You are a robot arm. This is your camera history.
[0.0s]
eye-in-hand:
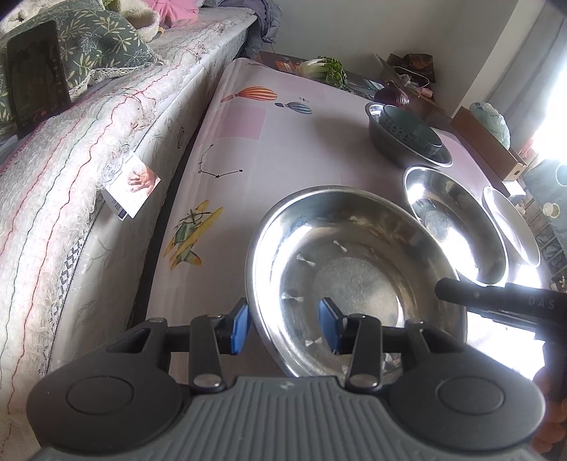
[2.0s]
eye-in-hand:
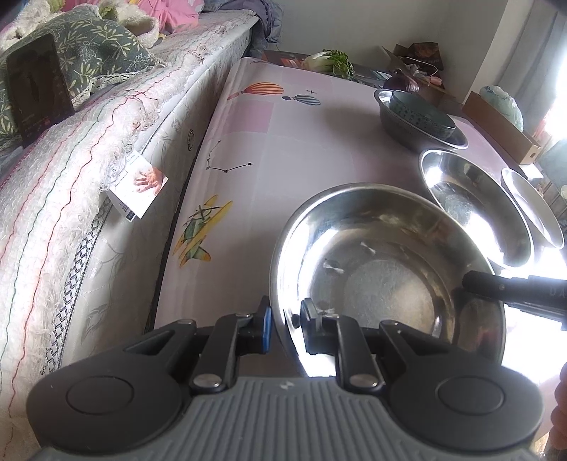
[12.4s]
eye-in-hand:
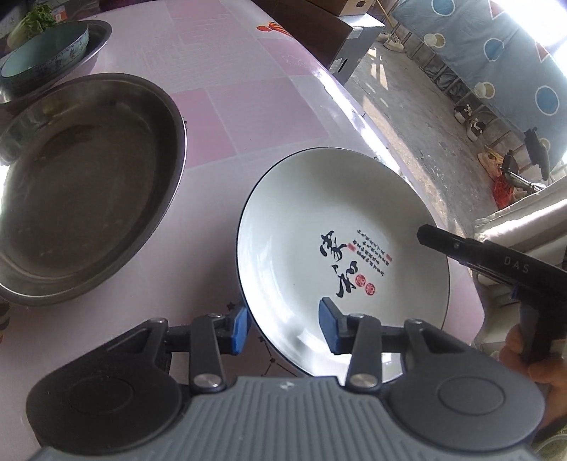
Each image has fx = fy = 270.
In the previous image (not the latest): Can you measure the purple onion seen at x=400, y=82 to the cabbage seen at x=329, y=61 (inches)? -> 8.3 in
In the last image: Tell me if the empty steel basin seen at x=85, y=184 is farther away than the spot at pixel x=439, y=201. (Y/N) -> N
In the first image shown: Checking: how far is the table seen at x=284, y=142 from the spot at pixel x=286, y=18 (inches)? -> 67.4 in
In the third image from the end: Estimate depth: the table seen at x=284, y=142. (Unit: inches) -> 12.9 in
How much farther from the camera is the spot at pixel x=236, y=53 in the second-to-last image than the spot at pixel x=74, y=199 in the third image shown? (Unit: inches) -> 29.9 in
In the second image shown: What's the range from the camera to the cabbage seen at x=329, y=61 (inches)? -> 21.6 in
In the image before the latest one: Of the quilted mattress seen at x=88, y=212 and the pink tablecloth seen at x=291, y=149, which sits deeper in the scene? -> the pink tablecloth
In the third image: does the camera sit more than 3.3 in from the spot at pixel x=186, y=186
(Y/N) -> Y
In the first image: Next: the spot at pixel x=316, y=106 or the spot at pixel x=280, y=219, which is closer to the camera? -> the spot at pixel x=280, y=219
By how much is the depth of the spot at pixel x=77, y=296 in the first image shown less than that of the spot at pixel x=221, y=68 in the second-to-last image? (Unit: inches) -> 18.3 in
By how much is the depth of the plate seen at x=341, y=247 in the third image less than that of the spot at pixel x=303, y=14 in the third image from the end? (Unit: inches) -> 43.5 in
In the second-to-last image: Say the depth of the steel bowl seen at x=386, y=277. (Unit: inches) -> 7.7 in
